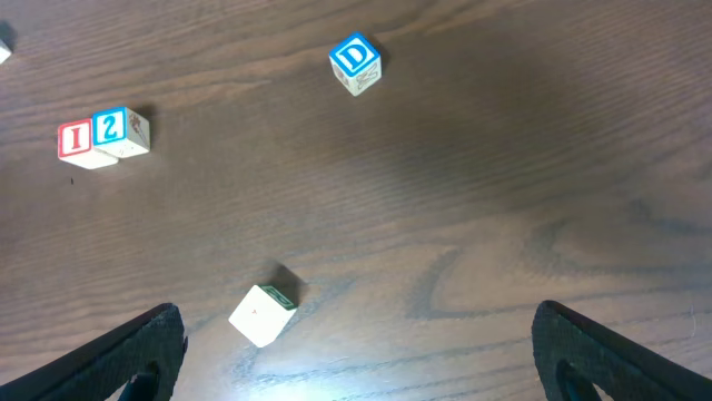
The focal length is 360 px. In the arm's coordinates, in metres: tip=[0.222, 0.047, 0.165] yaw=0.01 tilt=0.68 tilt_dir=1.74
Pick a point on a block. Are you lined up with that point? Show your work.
Block: at (354, 57)
Spot straight below the gripper: (383, 304)
Gap right in the picture ≈ -0.017 m
Gap up in the picture ≈ 0.183 m
Picture right, in the arm's axes = (cos(yaw), sin(yaw)) = (cos(0.01), sin(0.01)) = (1.000, 0.010)
Picture up, in the arm's axes = (-sin(yaw), cos(yaw)) = (-0.010, 1.000)
Move = gap right × picture right + gap up × picture up = -0.017 × (1.000, 0.010) + 0.183 × (-0.010, 1.000) = (-0.019, 0.183) m
Target = tip + move = (0.222, 0.047) + (-0.019, 0.183) = (0.203, 0.230) m
Distance to move = √((-0.019)² + 0.183²) = 0.184 m
Lined up (within 0.02 m)? 0.184 ≥ 0.02, so no
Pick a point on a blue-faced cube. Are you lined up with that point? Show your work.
Blue-faced cube: at (122, 129)
Spot straight below the gripper: (383, 304)
Gap right in the picture ≈ -0.203 m
Gap up in the picture ≈ 0.132 m
Picture right, in the arm's axes = (cos(yaw), sin(yaw)) = (cos(0.01), sin(0.01)) = (1.000, 0.010)
Picture up, in the arm's axes = (-sin(yaw), cos(yaw)) = (-0.010, 1.000)
Move = gap right × picture right + gap up × picture up = -0.203 × (1.000, 0.010) + 0.132 × (-0.010, 1.000) = (-0.204, 0.130) m
Target = tip + move = (0.222, 0.047) + (-0.204, 0.130) = (0.018, 0.177) m
Distance to move = √((-0.204)² + 0.130²) = 0.242 m
Lined up (within 0.02 m)? 0.242 ≥ 0.02, so no
